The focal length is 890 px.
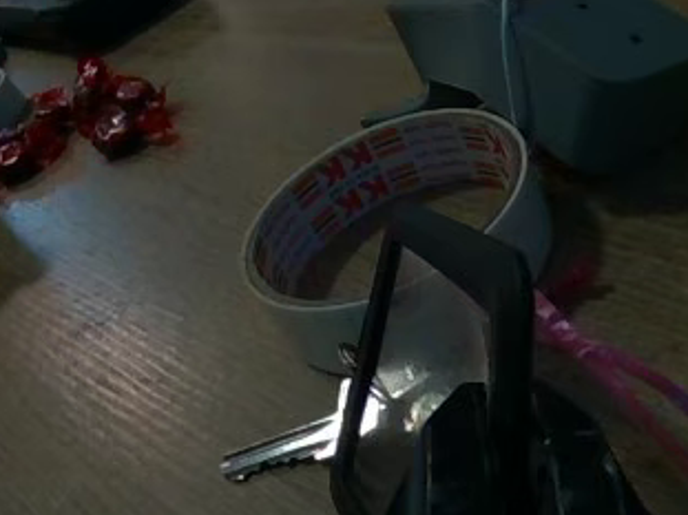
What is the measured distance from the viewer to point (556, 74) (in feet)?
0.743

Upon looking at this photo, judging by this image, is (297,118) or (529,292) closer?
(529,292)

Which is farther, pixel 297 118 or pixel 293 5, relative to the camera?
pixel 293 5

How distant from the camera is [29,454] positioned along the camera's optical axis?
0.265 m

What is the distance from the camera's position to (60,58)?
0.571 m

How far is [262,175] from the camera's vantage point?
33.9 centimetres

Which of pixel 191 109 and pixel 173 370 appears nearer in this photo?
pixel 173 370

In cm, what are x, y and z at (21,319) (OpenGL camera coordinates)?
(-11.8, -2.3, -33.4)

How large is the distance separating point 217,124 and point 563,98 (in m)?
0.202

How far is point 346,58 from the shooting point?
1.277 ft

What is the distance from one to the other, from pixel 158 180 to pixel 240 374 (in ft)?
0.499

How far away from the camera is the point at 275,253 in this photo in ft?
0.877

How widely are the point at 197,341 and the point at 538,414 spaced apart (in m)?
0.194

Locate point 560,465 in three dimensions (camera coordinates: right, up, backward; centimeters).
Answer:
(2.0, -1.9, -8.0)

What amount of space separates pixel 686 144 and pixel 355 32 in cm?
20.2

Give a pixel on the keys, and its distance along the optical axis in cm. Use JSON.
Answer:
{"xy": [282, 445], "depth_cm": 21.7}

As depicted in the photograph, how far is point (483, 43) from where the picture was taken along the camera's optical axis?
0.826 feet

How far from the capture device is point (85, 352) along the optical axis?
29.5 cm
